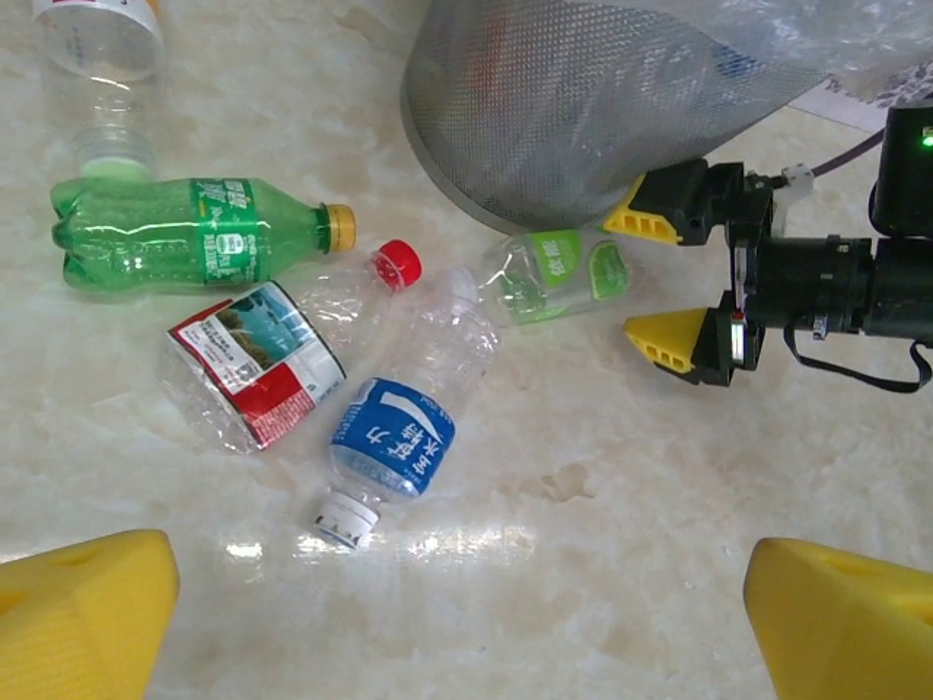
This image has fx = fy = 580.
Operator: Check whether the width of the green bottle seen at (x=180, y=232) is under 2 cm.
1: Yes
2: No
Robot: 2
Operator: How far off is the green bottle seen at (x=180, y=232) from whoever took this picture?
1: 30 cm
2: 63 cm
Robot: 1
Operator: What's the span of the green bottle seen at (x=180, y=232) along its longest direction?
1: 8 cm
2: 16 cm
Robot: 2
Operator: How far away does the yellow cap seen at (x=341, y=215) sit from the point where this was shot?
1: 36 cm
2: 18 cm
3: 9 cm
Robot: 1
